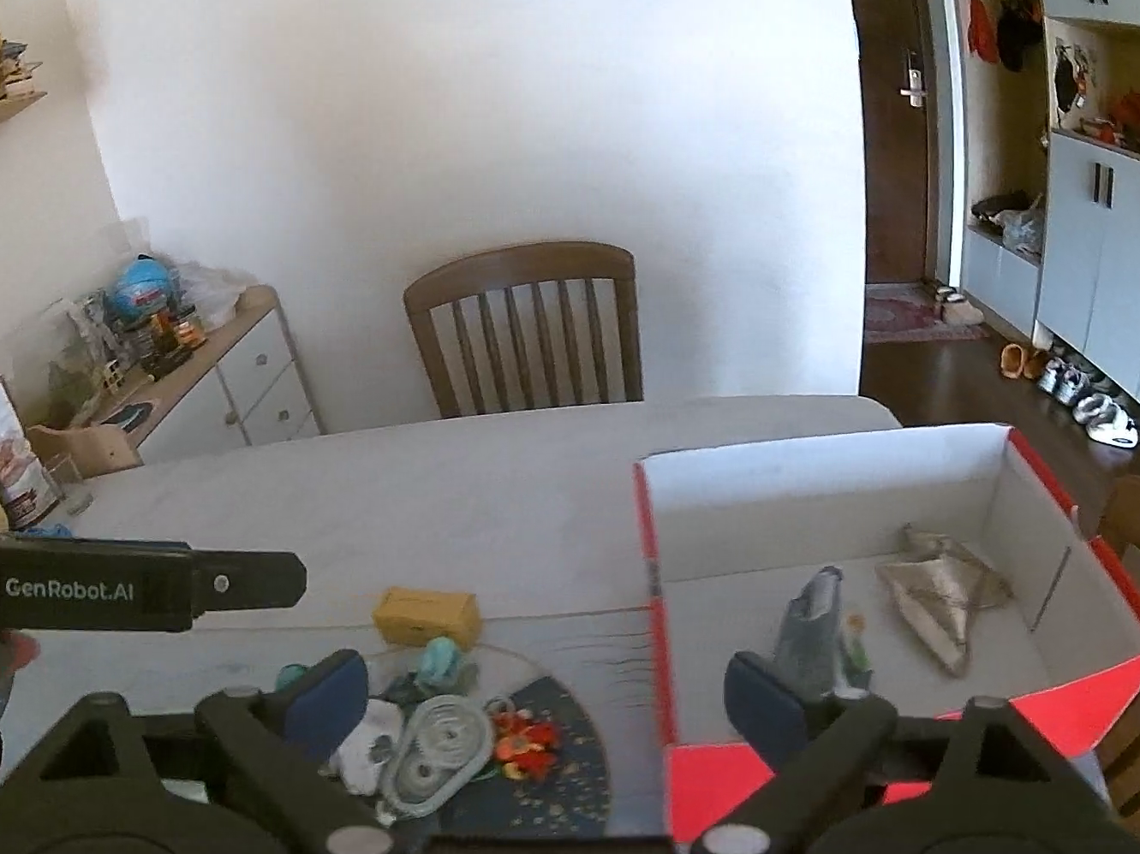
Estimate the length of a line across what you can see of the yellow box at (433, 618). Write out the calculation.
Physical size: about 8.1 cm
Edges: (372, 614), (482, 623)
Size in the image = sqrt((482 - 372)^2 + (623 - 614)^2) = 110 px
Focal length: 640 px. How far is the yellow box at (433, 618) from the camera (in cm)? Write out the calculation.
Distance = focal length * physical size / size in the image = 640 * 8.1 / 110 = 47.1 cm
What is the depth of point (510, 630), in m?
0.457
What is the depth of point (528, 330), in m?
1.291
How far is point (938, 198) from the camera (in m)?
2.382
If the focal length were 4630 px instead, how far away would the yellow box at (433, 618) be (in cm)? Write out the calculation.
Distance = focal length * physical size / size in the image = 4630 * 8.1 / 110 = 340.9 cm
